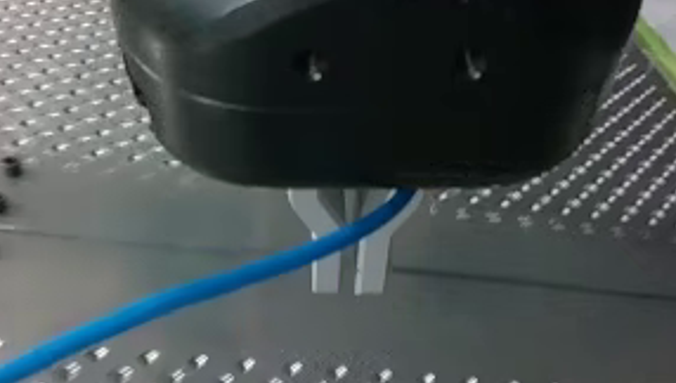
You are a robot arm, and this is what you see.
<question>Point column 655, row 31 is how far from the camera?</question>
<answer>About 78.0 centimetres.</answer>
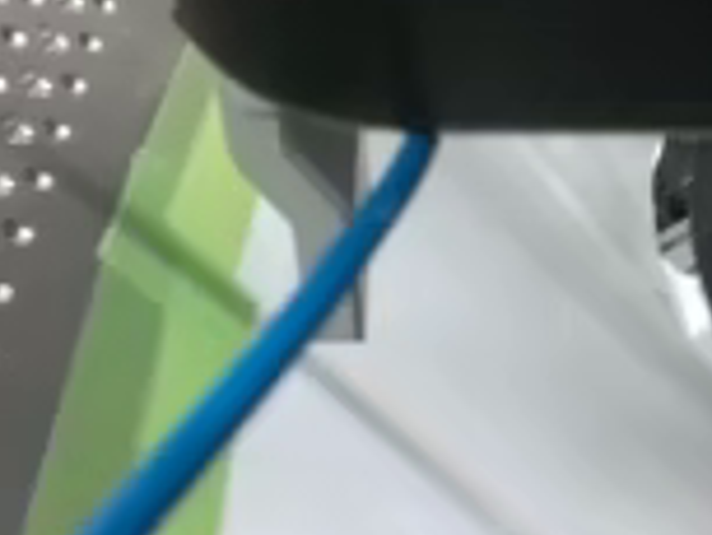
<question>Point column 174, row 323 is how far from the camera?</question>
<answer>About 37.7 centimetres.</answer>
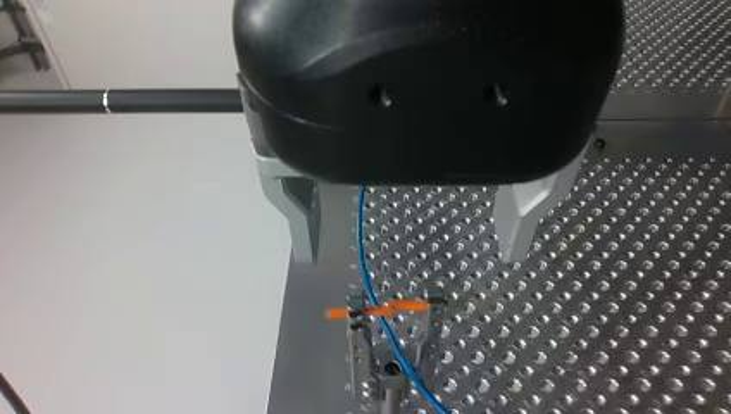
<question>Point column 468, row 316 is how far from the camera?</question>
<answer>About 36.5 centimetres.</answer>
